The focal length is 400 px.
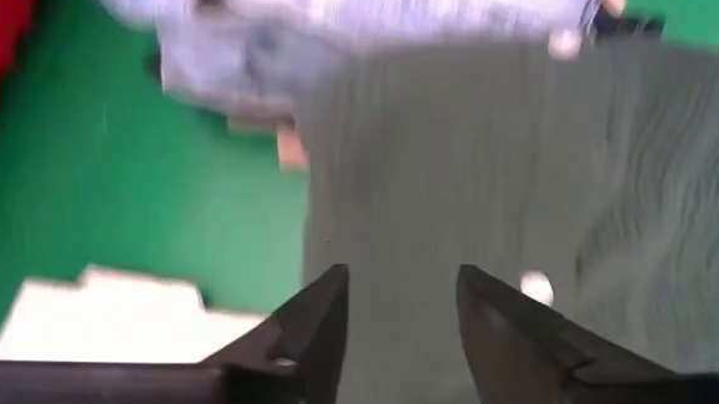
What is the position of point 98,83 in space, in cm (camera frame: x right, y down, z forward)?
(-18.7, -8.4, 28.4)

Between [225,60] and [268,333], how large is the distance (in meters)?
0.168

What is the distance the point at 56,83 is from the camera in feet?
0.938

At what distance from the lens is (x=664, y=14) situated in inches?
10.94

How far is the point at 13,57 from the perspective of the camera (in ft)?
0.942

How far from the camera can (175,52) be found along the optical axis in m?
0.204

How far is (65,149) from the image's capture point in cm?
27.4

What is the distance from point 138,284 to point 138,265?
0.045 ft

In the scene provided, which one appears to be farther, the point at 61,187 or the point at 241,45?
the point at 61,187

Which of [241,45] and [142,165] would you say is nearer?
[241,45]

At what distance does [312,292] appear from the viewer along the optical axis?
0.271 ft

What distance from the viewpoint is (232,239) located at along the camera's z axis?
25.4cm

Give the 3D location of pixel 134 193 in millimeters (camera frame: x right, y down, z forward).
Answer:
(-150, -6, 264)

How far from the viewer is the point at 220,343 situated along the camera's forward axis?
22.9 cm

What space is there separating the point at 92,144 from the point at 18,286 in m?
0.103

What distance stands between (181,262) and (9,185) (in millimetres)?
138

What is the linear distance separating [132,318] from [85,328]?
0.026m

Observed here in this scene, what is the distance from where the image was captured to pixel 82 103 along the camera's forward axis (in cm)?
28.1

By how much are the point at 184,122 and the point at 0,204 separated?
0.447 ft

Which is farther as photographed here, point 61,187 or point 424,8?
point 61,187

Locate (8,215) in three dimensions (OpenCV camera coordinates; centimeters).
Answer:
(-23.7, 0.9, 26.5)
